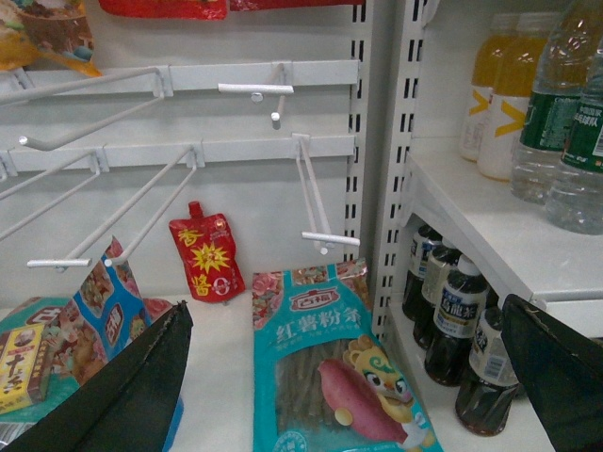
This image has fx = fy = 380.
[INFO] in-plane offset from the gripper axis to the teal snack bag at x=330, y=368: Right 2 cm, then down 30 cm.
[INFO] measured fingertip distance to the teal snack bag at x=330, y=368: 39 cm.
